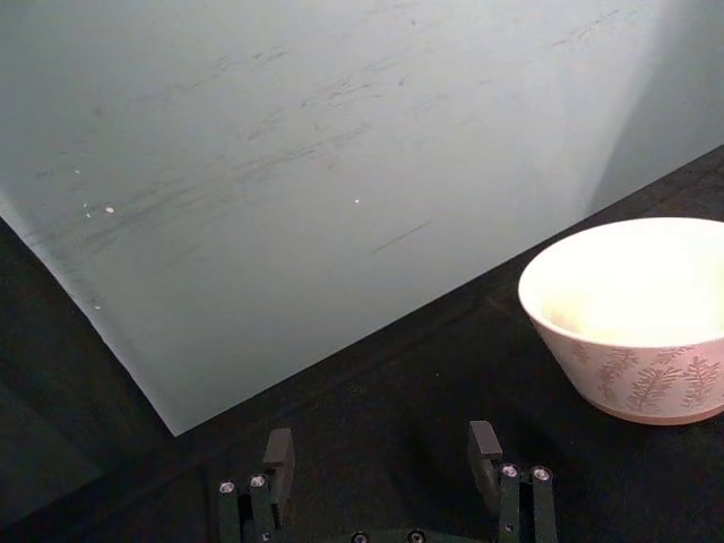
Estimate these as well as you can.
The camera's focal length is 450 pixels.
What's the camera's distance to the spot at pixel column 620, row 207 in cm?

49 cm

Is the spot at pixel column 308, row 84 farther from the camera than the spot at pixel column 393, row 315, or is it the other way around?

the spot at pixel column 393, row 315

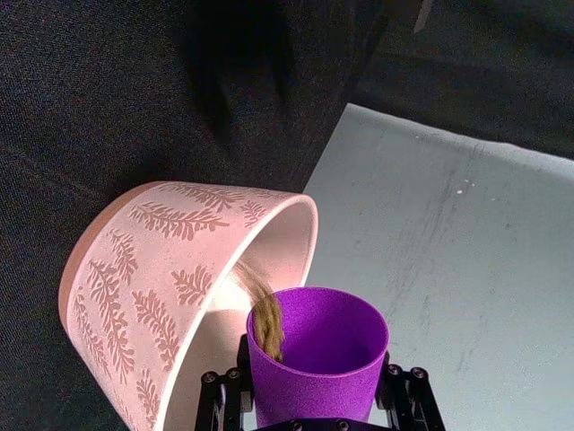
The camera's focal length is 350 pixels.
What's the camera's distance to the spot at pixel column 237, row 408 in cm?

12 cm

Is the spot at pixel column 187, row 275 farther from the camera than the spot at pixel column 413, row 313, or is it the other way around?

the spot at pixel column 413, row 313

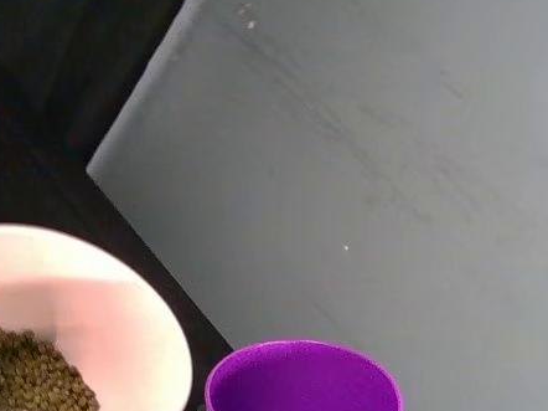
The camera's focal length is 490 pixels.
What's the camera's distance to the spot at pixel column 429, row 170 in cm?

62 cm

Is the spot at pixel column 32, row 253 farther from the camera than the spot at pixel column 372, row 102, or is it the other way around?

the spot at pixel column 372, row 102

